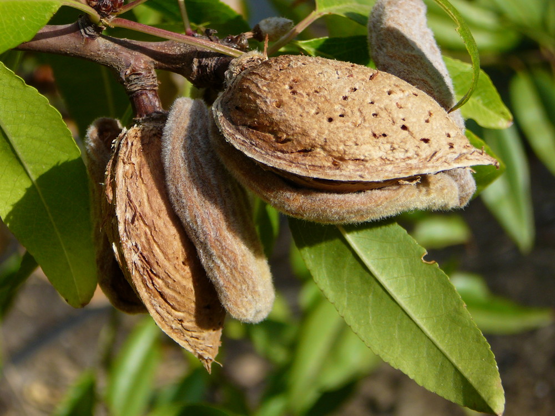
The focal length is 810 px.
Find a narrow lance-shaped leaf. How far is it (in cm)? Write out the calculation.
Location: (511, 188)
Edge pixels: (503, 130), (521, 250)
Size in pixels = sqrt((521 - 503)^2 + (250 - 130)^2) = 121 px
Physical size ≈ 2.5 cm
Distance = focal length * physical size / size in pixels = 810 * 2.5 / 121 = 16.7 cm
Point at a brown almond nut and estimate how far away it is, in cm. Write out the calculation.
Location: (339, 141)
Edge pixels: (213, 108), (497, 163)
Size in pixels = sqrt((497 - 213)^2 + (163 - 108)^2) = 289 px
Physical size ≈ 3.0 cm
Distance = focal length * physical size / size in pixels = 810 * 3.0 / 289 = 8.4 cm
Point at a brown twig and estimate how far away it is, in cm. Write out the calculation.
Location: (132, 59)
Edge pixels: (20, 44), (222, 79)
Size in pixels = sqrt((222 - 20)^2 + (79 - 44)^2) = 205 px
Physical size ≈ 2.5 cm
Distance = focal length * physical size / size in pixels = 810 * 2.5 / 205 = 9.9 cm
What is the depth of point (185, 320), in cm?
9.3
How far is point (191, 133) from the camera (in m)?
0.09
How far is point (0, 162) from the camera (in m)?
0.10
